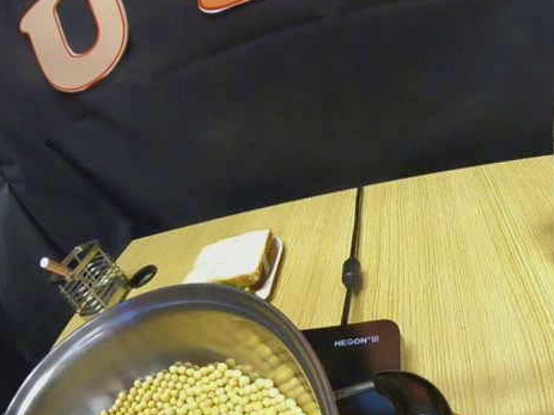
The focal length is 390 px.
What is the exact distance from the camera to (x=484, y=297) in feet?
0.867

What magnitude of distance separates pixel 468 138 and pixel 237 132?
33.7cm

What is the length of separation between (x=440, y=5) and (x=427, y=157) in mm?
255

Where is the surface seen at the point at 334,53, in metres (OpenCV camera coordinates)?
(0.063, -0.236, 0.468)

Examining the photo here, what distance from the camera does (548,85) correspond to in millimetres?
411

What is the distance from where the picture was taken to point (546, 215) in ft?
1.052

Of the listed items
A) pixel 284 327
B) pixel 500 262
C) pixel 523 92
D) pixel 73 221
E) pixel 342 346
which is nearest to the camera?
pixel 284 327

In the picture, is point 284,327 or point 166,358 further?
point 166,358

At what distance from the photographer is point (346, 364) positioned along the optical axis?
0.210 meters

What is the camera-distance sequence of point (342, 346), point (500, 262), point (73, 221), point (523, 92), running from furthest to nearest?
point (73, 221) > point (523, 92) > point (500, 262) > point (342, 346)

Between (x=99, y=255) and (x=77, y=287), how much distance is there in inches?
2.36

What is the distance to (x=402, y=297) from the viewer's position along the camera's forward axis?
1.000 ft

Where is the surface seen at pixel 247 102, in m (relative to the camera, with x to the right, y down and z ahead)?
(-0.049, -0.171, 0.529)

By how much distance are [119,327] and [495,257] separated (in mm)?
326

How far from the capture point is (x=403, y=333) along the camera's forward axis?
269 millimetres

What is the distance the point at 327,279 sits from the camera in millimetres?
365

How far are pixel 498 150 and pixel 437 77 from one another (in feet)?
0.514

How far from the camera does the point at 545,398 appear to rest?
0.533ft

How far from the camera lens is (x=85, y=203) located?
68.0cm

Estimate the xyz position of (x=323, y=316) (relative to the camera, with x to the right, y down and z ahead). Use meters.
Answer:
(0.039, 0.108, 0.317)

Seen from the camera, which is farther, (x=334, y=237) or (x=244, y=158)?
(x=244, y=158)

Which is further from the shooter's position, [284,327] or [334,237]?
[334,237]

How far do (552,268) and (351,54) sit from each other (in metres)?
0.385
